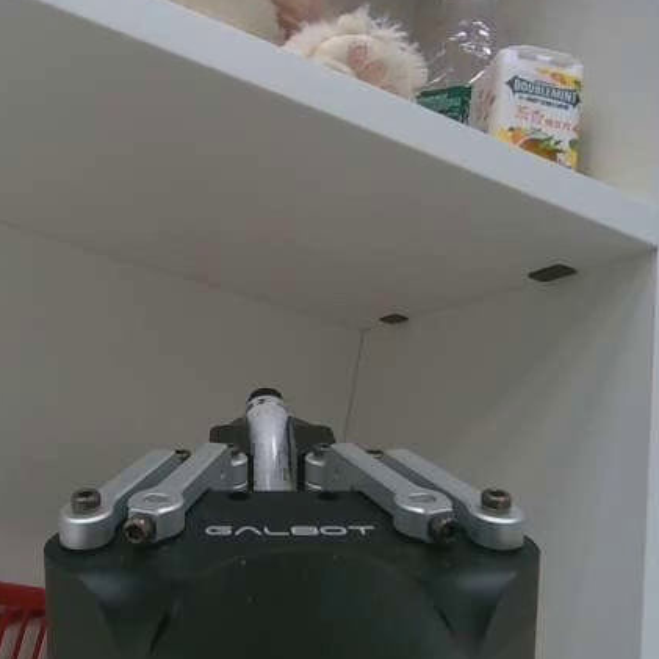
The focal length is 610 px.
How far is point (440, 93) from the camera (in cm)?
33.6
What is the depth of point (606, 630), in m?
0.217
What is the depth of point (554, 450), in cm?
26.2
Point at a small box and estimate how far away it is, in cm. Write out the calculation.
Location: (525, 97)
Endpoints: (473, 94), (580, 112)
Size in pixels = √((580 - 473)² + (112 - 94)²) = 109 px
Physical size ≈ 5.0 cm
Depth = focal length · physical size / size in pixels = 610 · 5.0 / 109 = 28.0 cm
